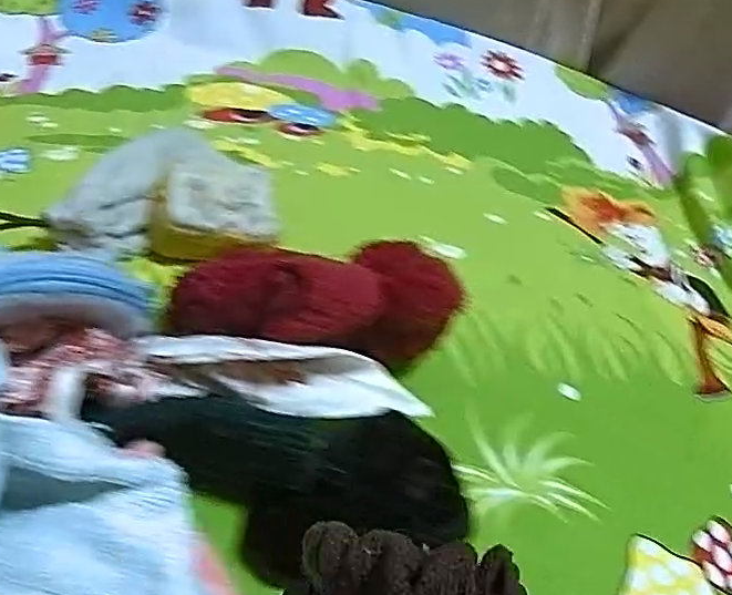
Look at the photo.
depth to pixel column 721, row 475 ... 13.7 inches
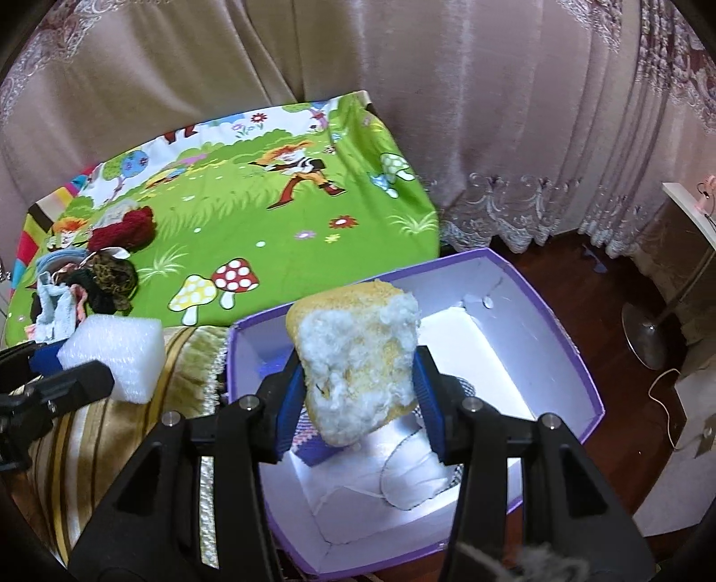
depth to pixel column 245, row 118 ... 23.8 inches
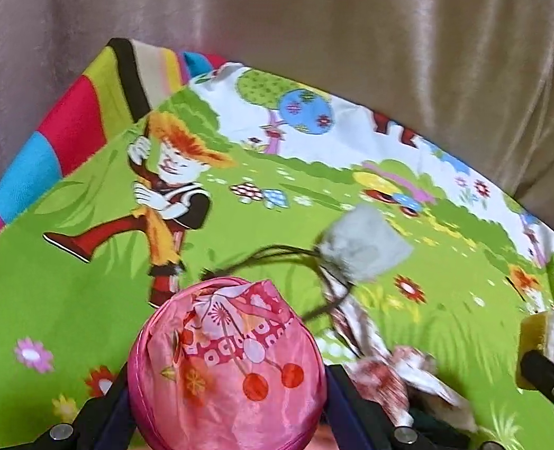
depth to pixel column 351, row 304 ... 10.4 inches
